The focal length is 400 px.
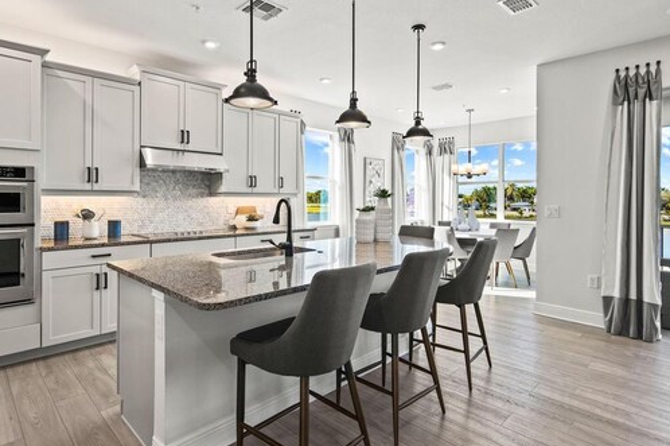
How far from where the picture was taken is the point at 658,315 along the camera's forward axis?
3.87 metres

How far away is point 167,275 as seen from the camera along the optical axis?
1965 millimetres

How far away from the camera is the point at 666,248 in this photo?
19.6 ft

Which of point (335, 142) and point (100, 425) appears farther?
point (335, 142)

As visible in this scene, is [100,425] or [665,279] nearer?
[100,425]

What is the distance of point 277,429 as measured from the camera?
2345 mm

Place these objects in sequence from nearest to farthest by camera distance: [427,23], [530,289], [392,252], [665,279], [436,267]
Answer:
[436,267] → [392,252] → [427,23] → [665,279] → [530,289]

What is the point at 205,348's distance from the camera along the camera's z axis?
205 centimetres

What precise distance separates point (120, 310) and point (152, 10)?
96.2 inches

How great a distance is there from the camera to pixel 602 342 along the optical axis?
3.84 metres

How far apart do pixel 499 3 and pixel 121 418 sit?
155 inches

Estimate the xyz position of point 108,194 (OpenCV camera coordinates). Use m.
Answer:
(-2.26, -0.29, 3.87)

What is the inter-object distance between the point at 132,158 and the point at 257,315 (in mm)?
2568

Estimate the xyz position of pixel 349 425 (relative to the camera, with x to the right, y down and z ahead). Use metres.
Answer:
(0.08, 1.17, 2.40)

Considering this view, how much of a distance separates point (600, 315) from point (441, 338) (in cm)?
183

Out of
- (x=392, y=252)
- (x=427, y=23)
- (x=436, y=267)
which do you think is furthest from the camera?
(x=427, y=23)

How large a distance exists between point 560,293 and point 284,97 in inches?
172

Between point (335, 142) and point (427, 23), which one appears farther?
point (335, 142)

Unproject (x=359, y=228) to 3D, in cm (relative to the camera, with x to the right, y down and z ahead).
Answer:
(36, 6, 589)

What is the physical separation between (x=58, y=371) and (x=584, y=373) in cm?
400

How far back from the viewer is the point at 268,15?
326 centimetres

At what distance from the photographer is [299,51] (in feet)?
13.5

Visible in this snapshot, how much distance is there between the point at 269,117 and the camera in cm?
516
